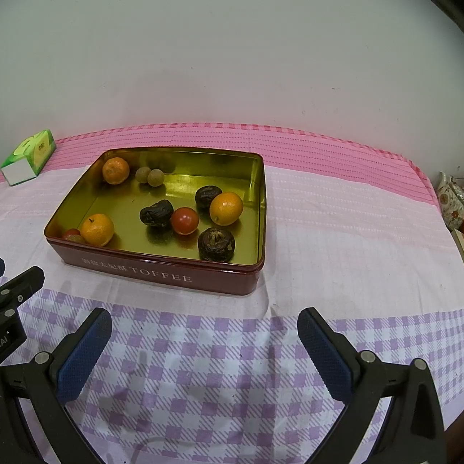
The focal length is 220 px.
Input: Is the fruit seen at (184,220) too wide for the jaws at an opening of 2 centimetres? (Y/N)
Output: Y
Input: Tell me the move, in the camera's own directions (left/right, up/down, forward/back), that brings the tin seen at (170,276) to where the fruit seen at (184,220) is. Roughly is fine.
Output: 1 centimetre to the right, 6 centimetres up, 4 centimetres forward
